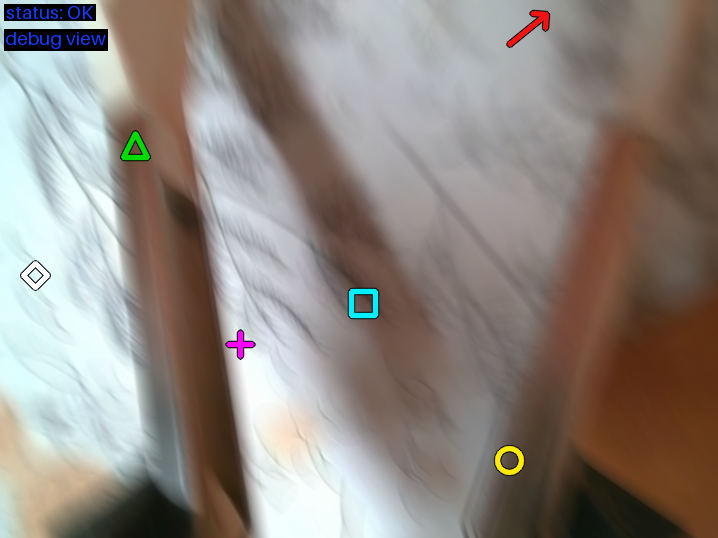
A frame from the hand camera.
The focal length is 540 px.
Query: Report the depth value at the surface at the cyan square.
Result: 14.0cm.
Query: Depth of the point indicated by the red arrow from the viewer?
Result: 12.9cm.
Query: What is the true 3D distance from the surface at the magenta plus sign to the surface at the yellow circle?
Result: 8.6cm.
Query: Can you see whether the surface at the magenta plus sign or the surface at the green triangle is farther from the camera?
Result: The surface at the magenta plus sign.
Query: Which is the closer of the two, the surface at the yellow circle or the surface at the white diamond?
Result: The surface at the yellow circle.
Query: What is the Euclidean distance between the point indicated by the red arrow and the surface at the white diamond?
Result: 14.3cm.
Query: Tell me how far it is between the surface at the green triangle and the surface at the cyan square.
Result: 6.9cm.
